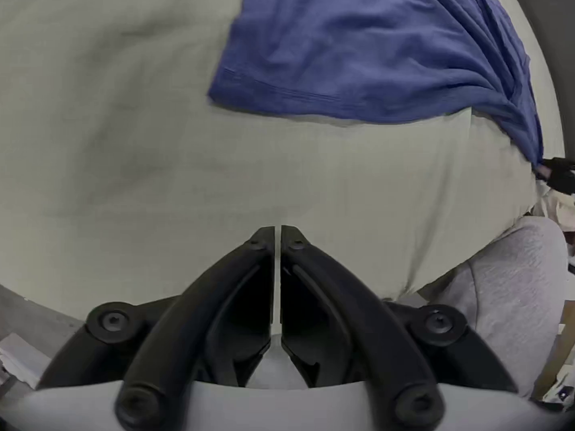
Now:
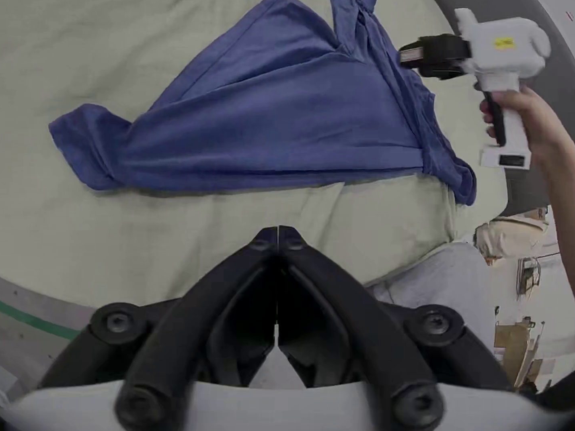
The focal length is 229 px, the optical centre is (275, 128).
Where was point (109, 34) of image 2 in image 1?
out of view
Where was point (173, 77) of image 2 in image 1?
out of view
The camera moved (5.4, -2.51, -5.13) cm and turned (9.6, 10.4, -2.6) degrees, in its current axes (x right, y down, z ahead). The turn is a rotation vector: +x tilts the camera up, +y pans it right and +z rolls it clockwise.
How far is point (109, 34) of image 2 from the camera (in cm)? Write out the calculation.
Match in image 1: out of view, so can't triangulate
Depth: about 19.7 cm
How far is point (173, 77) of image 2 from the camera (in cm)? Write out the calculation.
Match in image 1: out of view, so can't triangulate
Depth: about 21.5 cm
